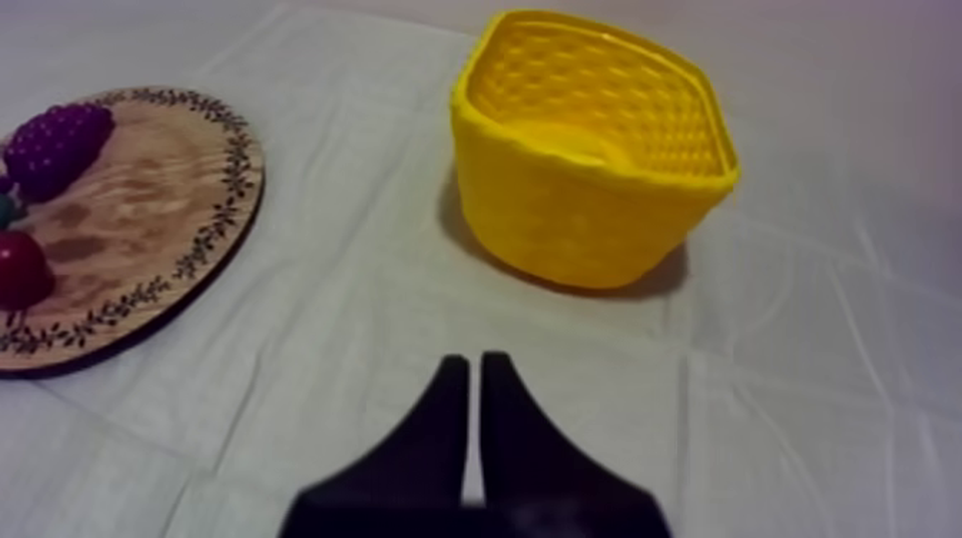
I need the width of the yellow lattice basket at pixel x=626, y=110. Tell me briefly.
I'd put it at 15.7 centimeters.

What's the distance to the yellow lattice basket at pixel x=626, y=110 from the camera position? Tell me briefly.
Roughly 46.5 centimeters from the viewpoint.

